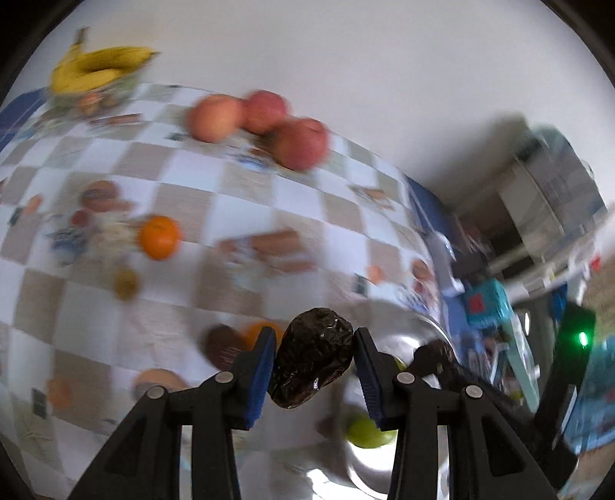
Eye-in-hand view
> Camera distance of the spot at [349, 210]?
The camera is 32.4 cm from the spot at [349, 210].
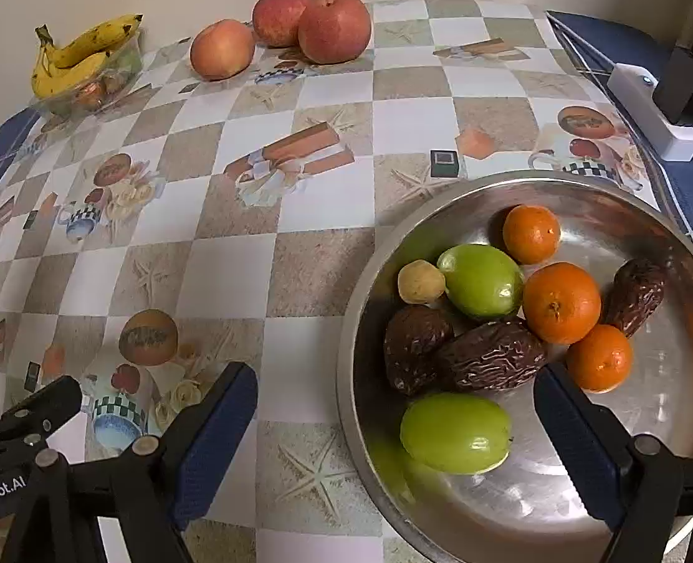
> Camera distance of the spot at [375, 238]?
The camera is 24.3 cm from the spot at [375, 238].
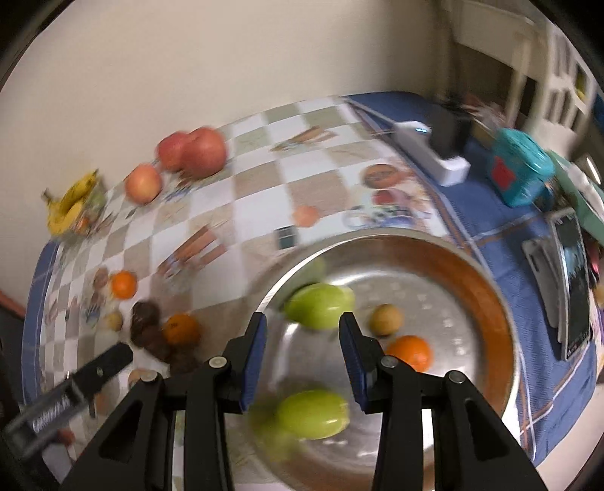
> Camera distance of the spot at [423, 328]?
The camera is 17.6 cm from the spot at [423, 328].
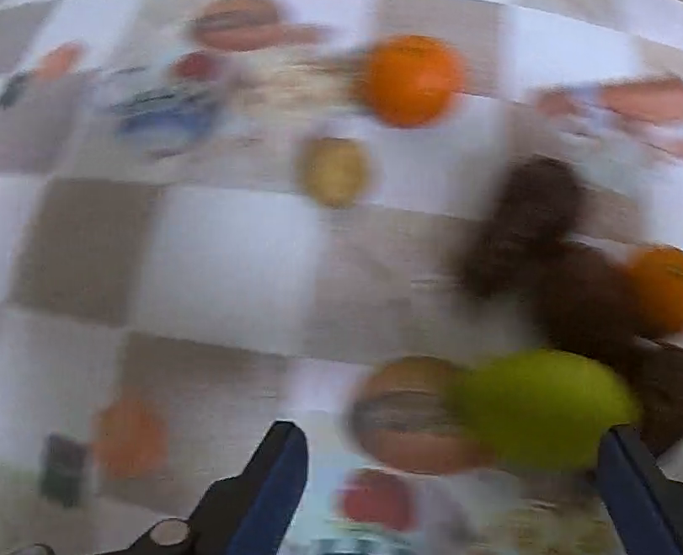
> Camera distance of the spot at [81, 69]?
The camera is 23.4 cm from the spot at [81, 69].
